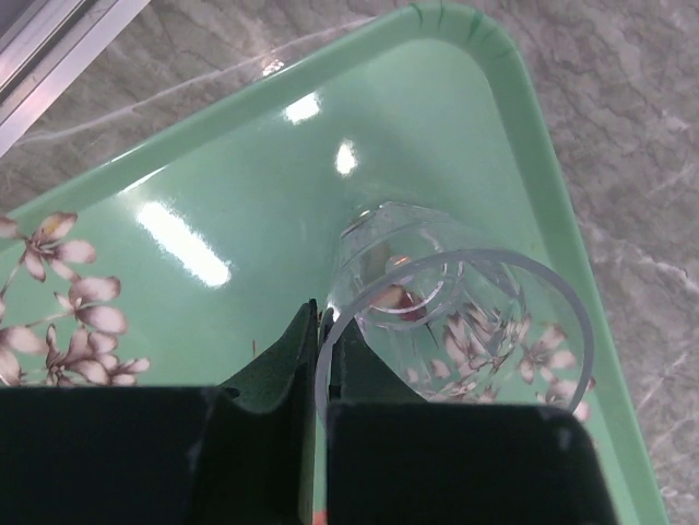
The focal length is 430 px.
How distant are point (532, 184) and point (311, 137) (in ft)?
0.366

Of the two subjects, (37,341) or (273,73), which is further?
(37,341)

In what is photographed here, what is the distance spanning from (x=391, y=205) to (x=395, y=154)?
0.079 ft

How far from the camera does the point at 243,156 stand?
0.198 m

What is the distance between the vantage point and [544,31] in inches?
7.81

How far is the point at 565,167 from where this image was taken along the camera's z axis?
0.217 m

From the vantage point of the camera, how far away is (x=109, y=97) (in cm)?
18.9

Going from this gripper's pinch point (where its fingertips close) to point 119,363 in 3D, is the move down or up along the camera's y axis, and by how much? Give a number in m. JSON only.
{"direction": "down", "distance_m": 0.034}

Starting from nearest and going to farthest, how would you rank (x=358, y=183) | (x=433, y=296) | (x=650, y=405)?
1. (x=358, y=183)
2. (x=433, y=296)
3. (x=650, y=405)

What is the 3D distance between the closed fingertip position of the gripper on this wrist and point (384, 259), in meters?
0.065

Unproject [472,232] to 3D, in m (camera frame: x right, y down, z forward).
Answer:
(0.063, -0.017, 0.217)

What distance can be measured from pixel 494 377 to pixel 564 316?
52mm

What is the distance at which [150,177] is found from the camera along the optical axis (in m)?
0.196

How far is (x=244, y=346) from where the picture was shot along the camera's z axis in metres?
0.224

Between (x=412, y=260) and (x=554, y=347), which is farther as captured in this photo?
(x=554, y=347)

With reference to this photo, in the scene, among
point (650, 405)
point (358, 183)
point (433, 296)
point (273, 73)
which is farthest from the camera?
point (650, 405)

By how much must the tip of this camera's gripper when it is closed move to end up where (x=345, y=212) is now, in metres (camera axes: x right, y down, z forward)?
(0.005, -0.043, 0.060)

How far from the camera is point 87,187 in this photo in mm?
190

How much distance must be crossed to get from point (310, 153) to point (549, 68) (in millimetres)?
122

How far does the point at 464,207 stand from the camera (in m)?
0.214

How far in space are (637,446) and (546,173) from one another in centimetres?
18.5

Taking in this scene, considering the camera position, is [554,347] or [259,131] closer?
[259,131]

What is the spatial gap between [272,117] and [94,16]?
8.4cm

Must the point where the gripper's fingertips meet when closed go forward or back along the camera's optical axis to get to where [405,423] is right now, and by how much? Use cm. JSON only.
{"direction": "back", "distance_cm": 11.7}

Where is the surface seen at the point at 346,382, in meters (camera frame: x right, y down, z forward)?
(0.000, 0.022, 0.082)

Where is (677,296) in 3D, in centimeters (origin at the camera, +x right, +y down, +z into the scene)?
(19.3, 1.8, 24.7)

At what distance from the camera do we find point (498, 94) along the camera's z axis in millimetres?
198
